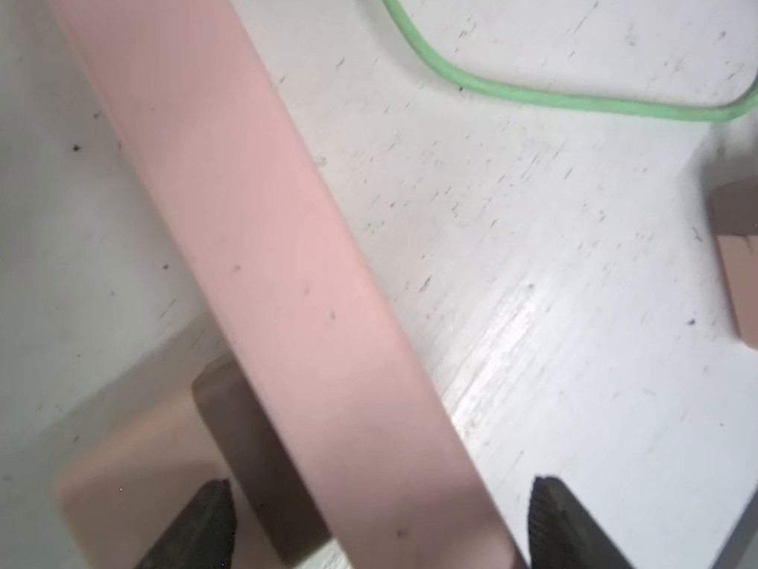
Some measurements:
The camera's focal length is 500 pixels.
The pink power strip at <181, 91> is at a depth of 8.7 cm.
The along-axis distance from the fingertips to the pink adapter at <142, 479> works out to 0.6 cm.
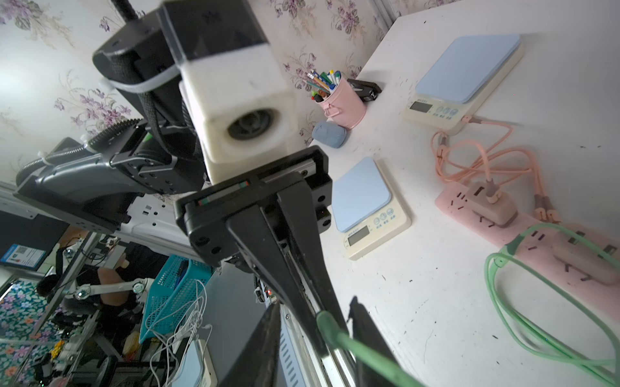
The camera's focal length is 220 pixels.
The pink power strip at <449, 201> is at a depth of 32.2 cm.
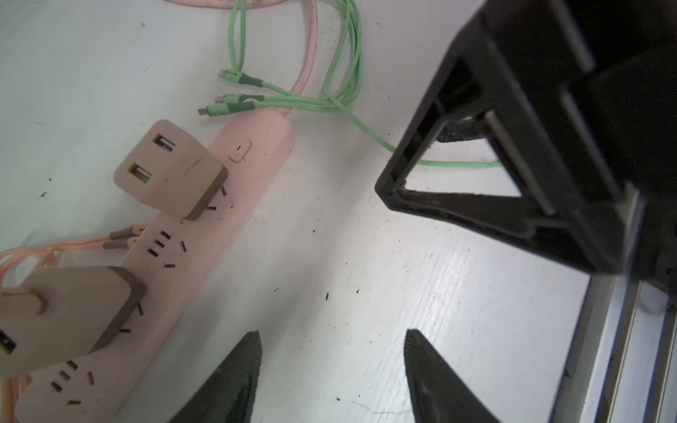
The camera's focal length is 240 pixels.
The strip at <205, 234> is at a depth of 15.8 cm.
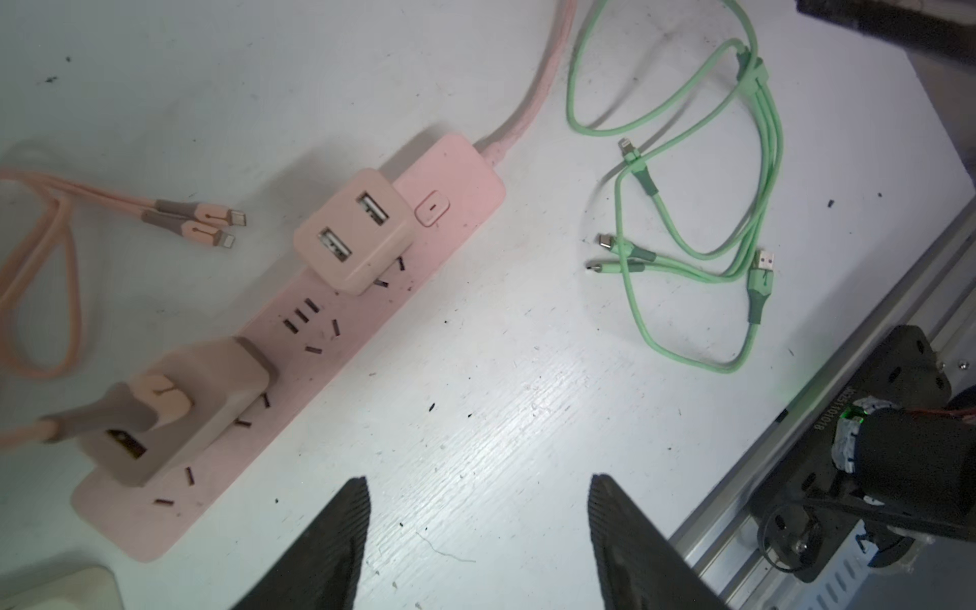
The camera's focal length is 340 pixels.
The power strip at <448, 174> is at a depth of 17.7 cm.
